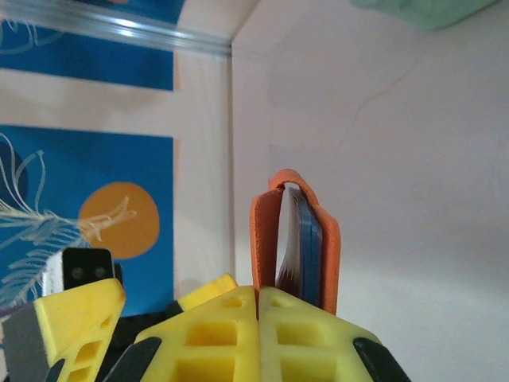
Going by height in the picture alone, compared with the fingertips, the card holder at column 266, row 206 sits higher.
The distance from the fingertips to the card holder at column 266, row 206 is 0.03 metres.
